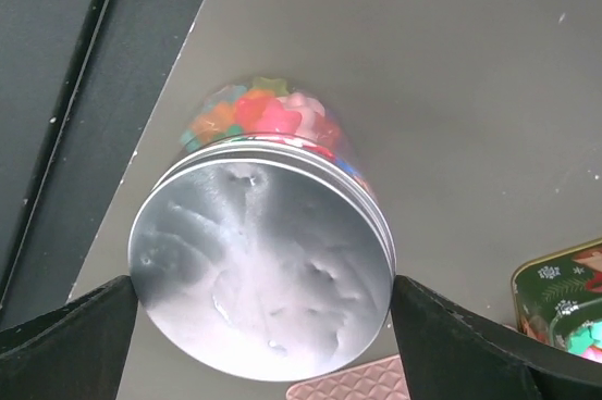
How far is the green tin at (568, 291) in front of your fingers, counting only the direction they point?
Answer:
4 centimeters ahead.
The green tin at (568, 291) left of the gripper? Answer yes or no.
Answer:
no
